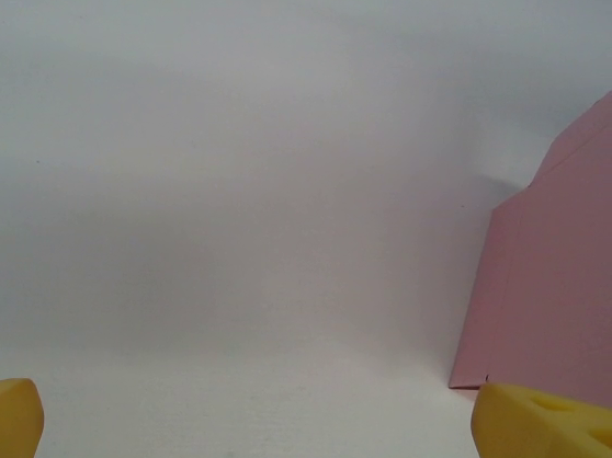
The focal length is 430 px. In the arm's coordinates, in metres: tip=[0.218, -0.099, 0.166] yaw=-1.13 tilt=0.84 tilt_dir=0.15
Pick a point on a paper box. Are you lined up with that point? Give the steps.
Paper box: at (537, 329)
Where the gripper would land, going straight down: (177, 398)
Offset right in the picture ~ 0.164 m
Offset up in the picture ~ 0.033 m
Picture right, in the arm's axes = (cos(yaw), sin(yaw)) = (cos(-1.13), sin(-1.13)) = (0.427, -0.904)
Picture up, in the arm's axes = (-sin(yaw), cos(yaw)) = (0.904, 0.427)
Move = offset right * picture right + offset up * picture up = 0.164 * (0.427, -0.904) + 0.033 * (0.904, 0.427) = (0.100, -0.134) m
Target = tip + move = (0.218, -0.099) + (0.100, -0.134) = (0.318, -0.233) m
Length of the move = sqrt(0.100**2 + (-0.134)**2) = 0.167 m
Lined up (within 0.02 m)? 0.167 >= 0.02, so no
